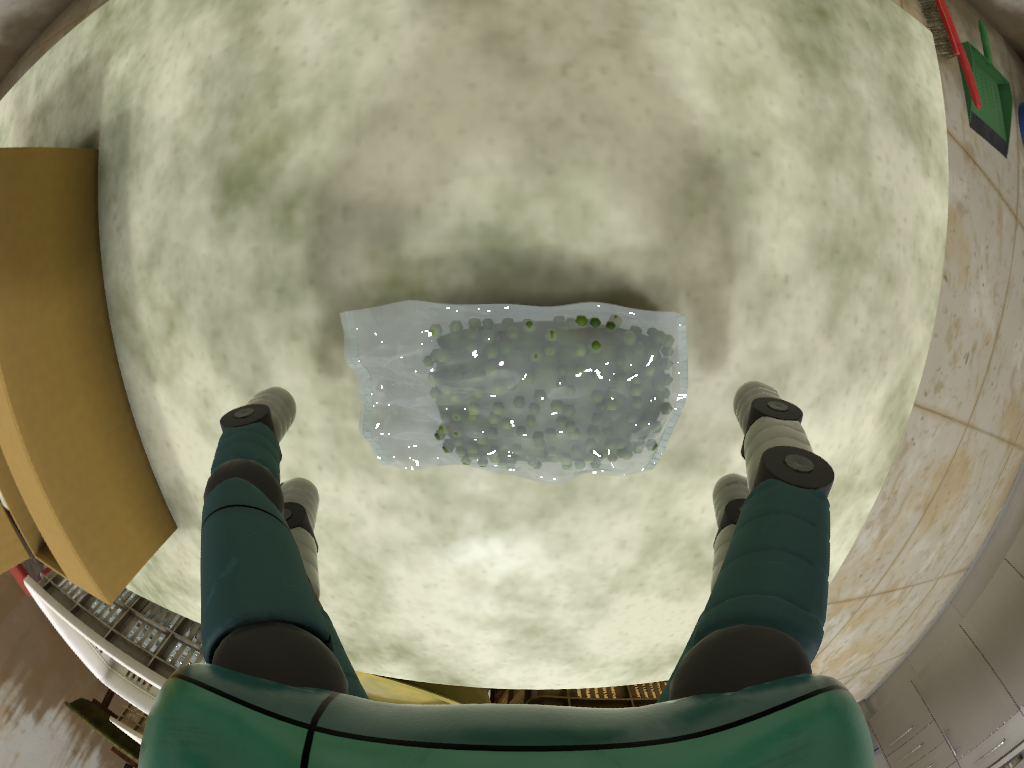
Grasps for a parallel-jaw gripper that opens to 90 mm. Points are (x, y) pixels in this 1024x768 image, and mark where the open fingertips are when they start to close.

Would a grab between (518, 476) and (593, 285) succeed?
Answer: Yes

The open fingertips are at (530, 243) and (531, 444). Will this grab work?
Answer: No

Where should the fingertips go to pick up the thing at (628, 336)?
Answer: [[549, 278], [551, 483]]

